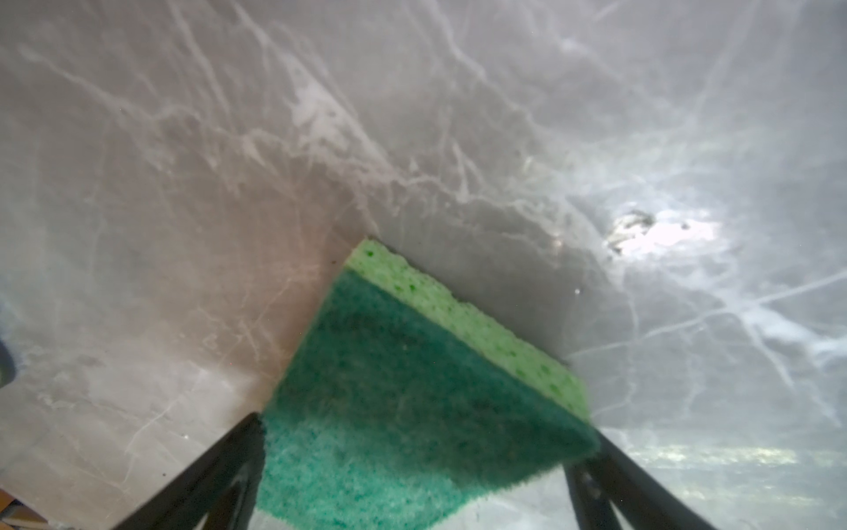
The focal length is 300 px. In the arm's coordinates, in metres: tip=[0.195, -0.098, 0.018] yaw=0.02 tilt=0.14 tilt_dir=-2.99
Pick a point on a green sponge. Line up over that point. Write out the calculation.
Green sponge: at (419, 411)
Spot straight below the gripper: (414, 428)
Offset right in the picture: about 0.004 m
Offset up in the picture: about 0.026 m
Picture right, in the arm's axes = (cos(yaw), sin(yaw)) = (cos(0.02), sin(0.02)) = (1.000, 0.020)
Picture up, in the arm's axes = (-sin(yaw), cos(yaw)) = (-0.020, 1.000)
Move = offset right * picture right + offset up * picture up = 0.004 * (1.000, 0.020) + 0.026 * (-0.020, 1.000) = (0.003, 0.026) m
Target = tip + move = (0.195, -0.098) + (0.003, 0.026) = (0.198, -0.072) m
Length of the move = sqrt(0.003^2 + 0.026^2) = 0.026 m
Lined up to begin with (within 0.02 m)? 0.026 >= 0.02, so no
